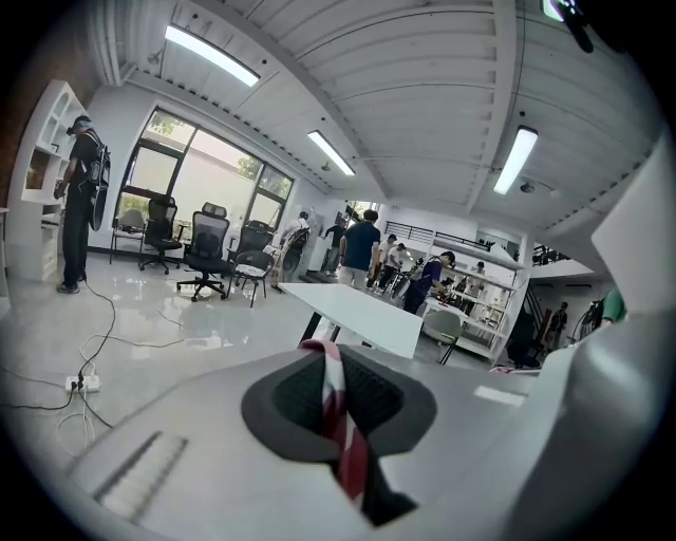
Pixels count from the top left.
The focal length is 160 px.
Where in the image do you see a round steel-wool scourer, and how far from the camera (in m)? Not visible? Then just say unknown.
unknown
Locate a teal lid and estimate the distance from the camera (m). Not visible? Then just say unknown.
unknown
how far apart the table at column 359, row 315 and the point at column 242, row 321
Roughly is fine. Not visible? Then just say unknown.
1.4 metres
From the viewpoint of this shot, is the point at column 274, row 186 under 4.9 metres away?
yep
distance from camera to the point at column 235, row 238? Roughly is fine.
2.4 metres
